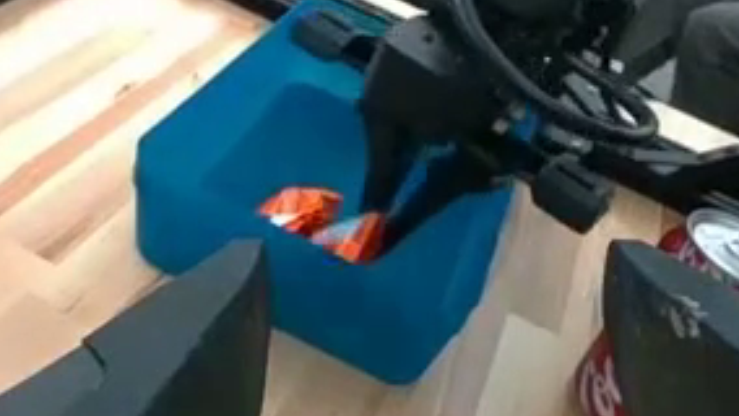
Am I right that the point at <173, 141> is closer to the camera than the point at <329, 159>, or not?
[A] No
[B] Yes
[B]

Does the camera see the point at <675, 318> at a greater distance than the point at <490, 253>?
[A] No
[B] Yes
[A]

Quick one: depth of the point at <6, 297>?
[A] 63.2 cm
[B] 98.6 cm
[C] 40.5 cm
[C]

Give an estimate of the distance between the point at <6, 297> and the point at <329, 159>.
[A] 113.1 cm
[B] 39.6 cm
[C] 23.5 cm
[D] 67.0 cm
[C]

Roughly how far is the point at <284, 40> from the point at <490, 253> in the actual scene?
[A] 23.9 cm
[B] 14.7 cm
[A]

am i right that the point at <284, 40> is further from camera than the point at <6, 279>
[A] No
[B] Yes
[B]

